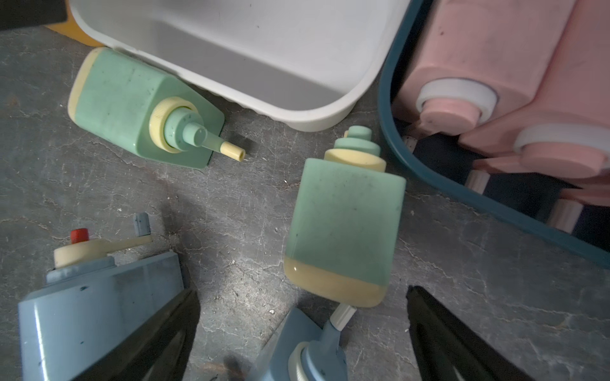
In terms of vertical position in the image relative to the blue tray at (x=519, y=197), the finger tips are further down.
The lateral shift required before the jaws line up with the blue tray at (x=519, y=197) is 16.3 centimetres to the right.
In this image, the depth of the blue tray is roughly 15.9 centimetres.
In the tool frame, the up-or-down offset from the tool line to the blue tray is 0.9 centimetres up.
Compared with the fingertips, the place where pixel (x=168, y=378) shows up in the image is lower.
